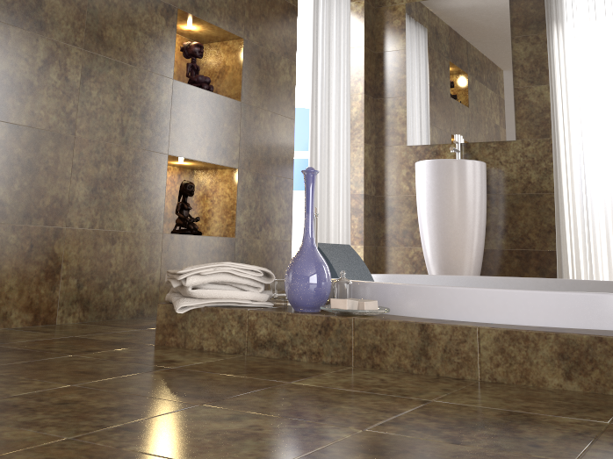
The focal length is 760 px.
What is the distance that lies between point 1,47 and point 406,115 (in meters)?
3.39

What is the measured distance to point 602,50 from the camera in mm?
4844

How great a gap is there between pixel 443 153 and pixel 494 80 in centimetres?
61

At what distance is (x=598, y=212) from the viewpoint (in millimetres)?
4830

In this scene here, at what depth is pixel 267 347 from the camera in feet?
7.35

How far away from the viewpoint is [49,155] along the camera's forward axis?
9.44 feet

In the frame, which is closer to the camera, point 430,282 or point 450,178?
point 430,282

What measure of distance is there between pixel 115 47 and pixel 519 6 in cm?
311

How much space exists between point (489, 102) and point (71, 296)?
326 centimetres

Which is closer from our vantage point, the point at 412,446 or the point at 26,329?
the point at 412,446

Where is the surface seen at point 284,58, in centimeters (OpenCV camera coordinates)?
(-13, -101, 443)

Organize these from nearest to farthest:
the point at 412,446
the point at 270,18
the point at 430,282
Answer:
the point at 412,446, the point at 430,282, the point at 270,18

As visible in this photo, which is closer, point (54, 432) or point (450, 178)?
point (54, 432)

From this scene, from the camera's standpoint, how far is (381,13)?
5.60m

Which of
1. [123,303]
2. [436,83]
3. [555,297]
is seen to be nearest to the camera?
[555,297]

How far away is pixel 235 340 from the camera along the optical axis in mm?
2291

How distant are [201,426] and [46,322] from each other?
1.76 metres

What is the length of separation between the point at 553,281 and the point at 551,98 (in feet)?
5.75

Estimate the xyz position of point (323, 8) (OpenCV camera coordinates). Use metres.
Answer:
(0.12, -1.42, 4.77)

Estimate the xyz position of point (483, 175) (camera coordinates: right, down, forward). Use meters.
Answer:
(1.14, -0.35, 4.96)

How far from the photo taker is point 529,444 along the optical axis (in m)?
1.31

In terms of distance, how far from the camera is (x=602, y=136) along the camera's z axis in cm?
484

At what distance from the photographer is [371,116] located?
554 cm
